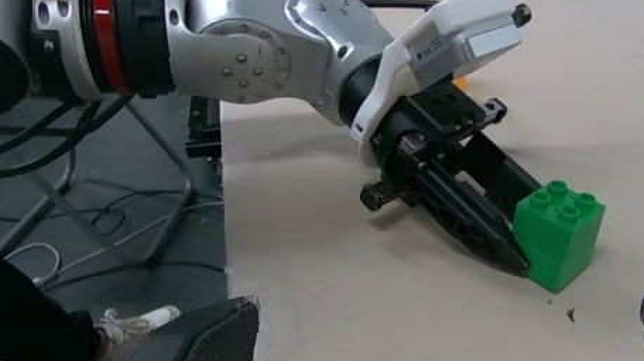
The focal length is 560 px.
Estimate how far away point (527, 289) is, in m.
0.264
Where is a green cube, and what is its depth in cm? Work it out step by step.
Location: (557, 222)
Edge pixels: (534, 279), (572, 191)
Size in the image = √((572 - 534)² + (279 - 191)²) = 96 px
Physical size ≈ 4.5 cm
Depth = focal length × physical size / size in the image = 560 × 4.5 / 96 = 26.2 cm
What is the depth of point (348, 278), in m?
0.273
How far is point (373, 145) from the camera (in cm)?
29.6
